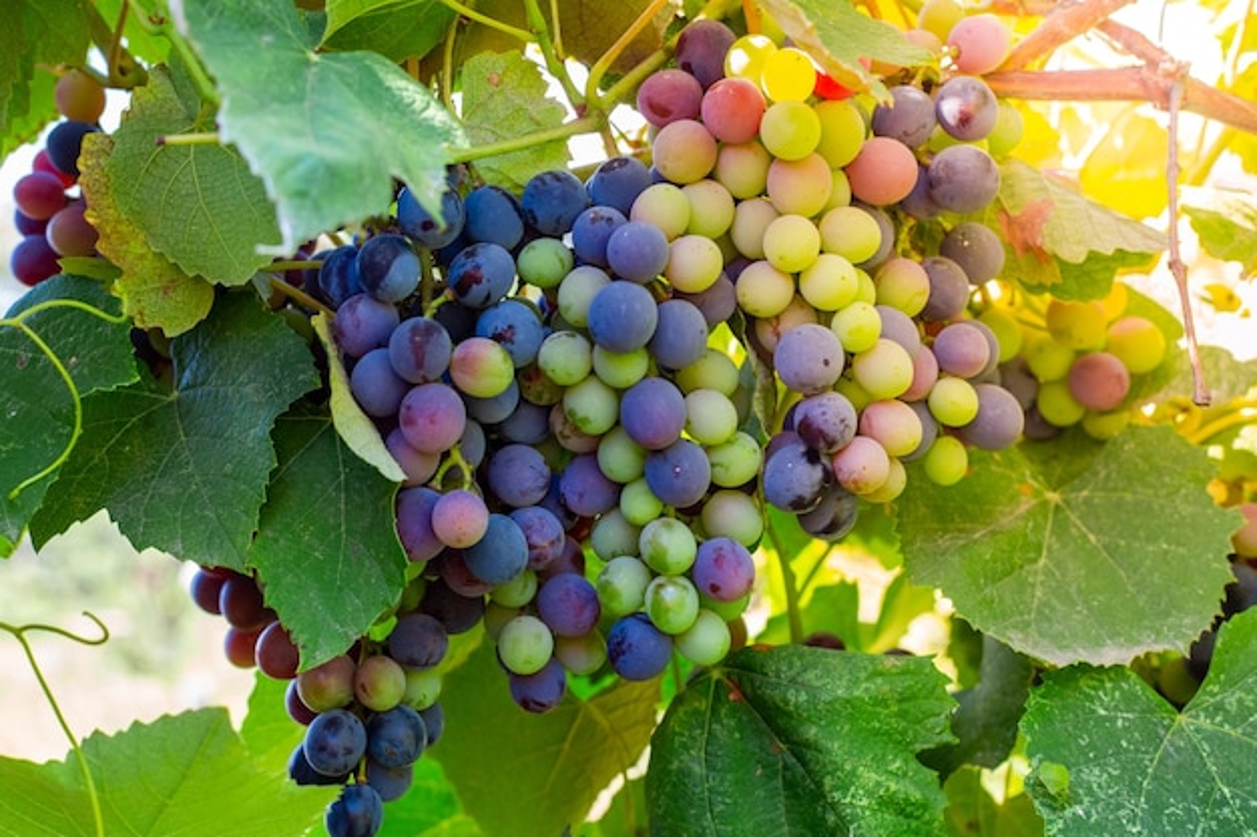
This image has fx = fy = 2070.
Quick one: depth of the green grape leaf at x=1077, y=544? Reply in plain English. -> I'd estimate 52.4cm.
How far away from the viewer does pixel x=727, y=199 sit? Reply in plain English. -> It's about 47.5cm away.
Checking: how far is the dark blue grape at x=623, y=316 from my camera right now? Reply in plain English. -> Around 45.1cm.
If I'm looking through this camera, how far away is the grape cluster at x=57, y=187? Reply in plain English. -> Looks like 54.8cm.
